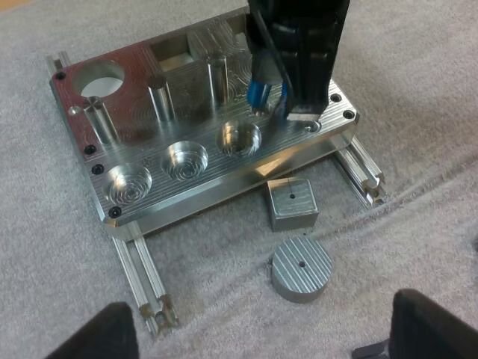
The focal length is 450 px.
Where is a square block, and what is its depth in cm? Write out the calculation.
Pixel: (293, 206)
Edges: (288, 178), (296, 228)
Size in the image = sqrt((296 - 288)^2 + (228 - 178)^2) = 51 px
Physical size: about 4.7 cm
Distance = focal length * physical size / size in the image = 450 * 4.7 / 51 = 41.5 cm
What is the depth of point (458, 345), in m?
0.077
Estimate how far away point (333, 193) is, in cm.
44.3
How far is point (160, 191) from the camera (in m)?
0.380
